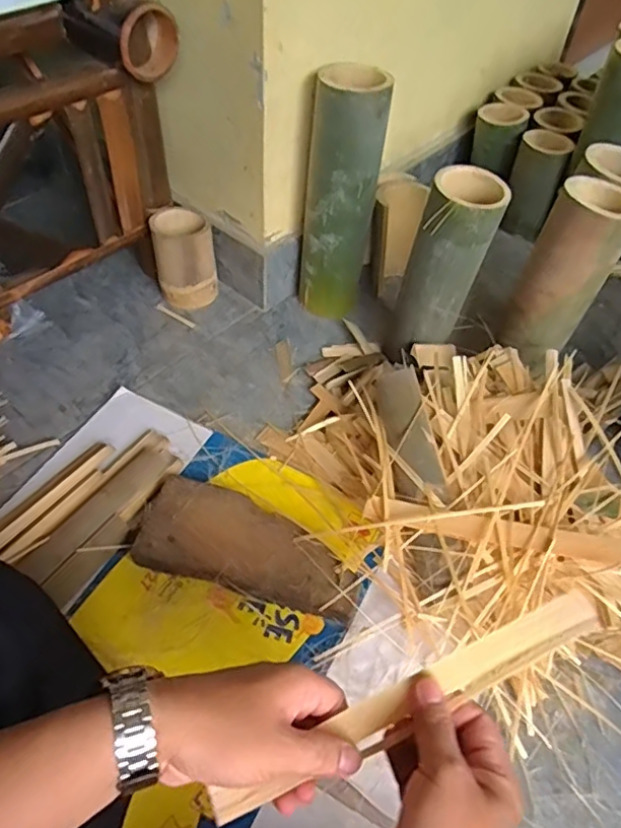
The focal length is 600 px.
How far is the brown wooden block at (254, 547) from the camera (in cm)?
64.1
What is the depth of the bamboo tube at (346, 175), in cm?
82.0
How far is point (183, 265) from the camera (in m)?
0.851
